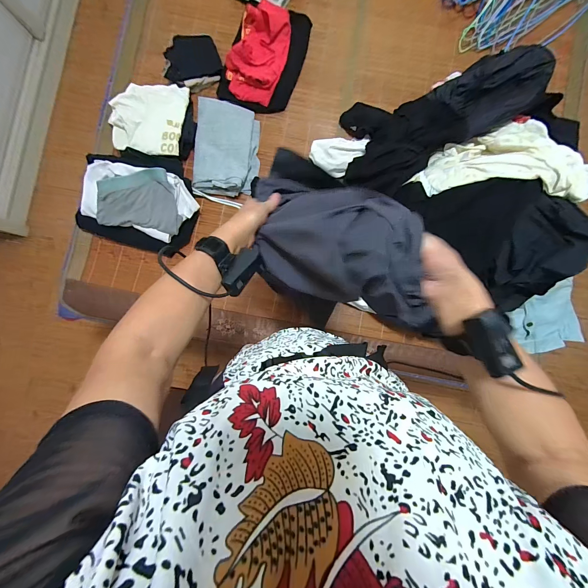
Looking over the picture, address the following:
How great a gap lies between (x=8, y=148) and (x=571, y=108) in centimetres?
219.9

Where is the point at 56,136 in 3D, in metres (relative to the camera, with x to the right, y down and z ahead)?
(-1.177, -0.783, 1.429)

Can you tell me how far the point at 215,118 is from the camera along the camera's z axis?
34.61 inches

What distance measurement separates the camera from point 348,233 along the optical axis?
33.9 cm

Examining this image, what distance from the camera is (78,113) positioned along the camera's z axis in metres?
1.436

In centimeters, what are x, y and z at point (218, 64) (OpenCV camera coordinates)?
(-23.5, -71.9, 90.0)

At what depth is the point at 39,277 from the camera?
146.8 centimetres

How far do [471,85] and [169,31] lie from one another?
90.1 cm

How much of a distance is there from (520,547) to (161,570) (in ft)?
0.620

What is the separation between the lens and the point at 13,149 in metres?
1.312

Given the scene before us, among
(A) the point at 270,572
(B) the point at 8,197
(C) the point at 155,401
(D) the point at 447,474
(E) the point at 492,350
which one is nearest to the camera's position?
(A) the point at 270,572

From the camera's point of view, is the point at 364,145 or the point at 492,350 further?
the point at 364,145

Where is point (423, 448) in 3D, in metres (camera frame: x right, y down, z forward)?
(0.092, 0.111, 0.206)

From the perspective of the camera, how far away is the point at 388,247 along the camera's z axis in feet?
1.022

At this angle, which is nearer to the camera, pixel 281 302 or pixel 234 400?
pixel 234 400

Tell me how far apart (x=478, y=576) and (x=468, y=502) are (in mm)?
39

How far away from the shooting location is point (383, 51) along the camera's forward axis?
0.912m

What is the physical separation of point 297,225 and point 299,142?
63.7 cm

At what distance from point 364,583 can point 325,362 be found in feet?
0.606

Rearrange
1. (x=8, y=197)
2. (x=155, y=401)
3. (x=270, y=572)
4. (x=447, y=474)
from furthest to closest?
(x=8, y=197), (x=155, y=401), (x=447, y=474), (x=270, y=572)

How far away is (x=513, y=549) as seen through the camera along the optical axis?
16.0 cm

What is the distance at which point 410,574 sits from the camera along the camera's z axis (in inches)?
5.40

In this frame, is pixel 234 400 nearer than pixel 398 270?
Yes
